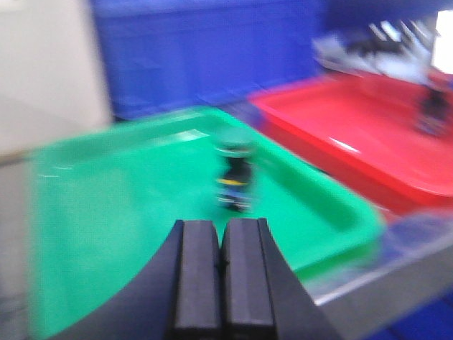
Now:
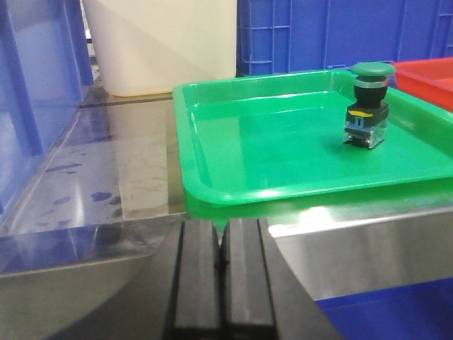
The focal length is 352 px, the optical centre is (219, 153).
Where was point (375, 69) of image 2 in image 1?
[235, 140]
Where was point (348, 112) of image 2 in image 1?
[217, 180]
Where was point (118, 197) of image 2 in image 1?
out of view
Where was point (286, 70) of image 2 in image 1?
[160, 106]
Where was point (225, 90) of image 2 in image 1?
[95, 144]
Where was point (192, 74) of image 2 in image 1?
[56, 125]
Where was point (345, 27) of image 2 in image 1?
[215, 61]
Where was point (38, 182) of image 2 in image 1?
out of view
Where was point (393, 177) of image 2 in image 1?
hidden
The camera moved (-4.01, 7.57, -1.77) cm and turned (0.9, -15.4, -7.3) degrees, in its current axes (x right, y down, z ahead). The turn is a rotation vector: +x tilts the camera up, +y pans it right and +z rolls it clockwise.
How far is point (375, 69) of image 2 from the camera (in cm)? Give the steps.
Same point in image 1: (235, 140)
Lens distortion: small
Without the rotation = (235, 140) rotated by (-0.9, 15.4, 7.3) degrees = (334, 154)
Parallax in y = 154 − 69 = 85 px
Pixels from centre = 154 − 153 = 1 px
Depth = (focal length × move down − pixels from centre × move ahead) / parallax = (352 × 7.57 − 1 × (-1.77)) / 85 = (2664.64 − (-1.77)) / 85 = 2666.41 / 85 = 31.4 cm
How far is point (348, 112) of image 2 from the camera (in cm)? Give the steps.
Same point in image 1: (217, 180)
Lens distortion: small
Without the rotation = (217, 180) rotated by (-0.9, 15.4, 7.3) degrees = (310, 192)
Parallax in y = 192 − 112 = 80 px
Pixels from centre = 192 − 153 = 39 px
Depth = (focal length × move down − pixels from centre × move ahead) / parallax = (352 × 7.57 − 39 × (-1.77)) / 80 = (2664.64 − (-69.03)) / 80 = 2733.67 / 80 = 34.2 cm
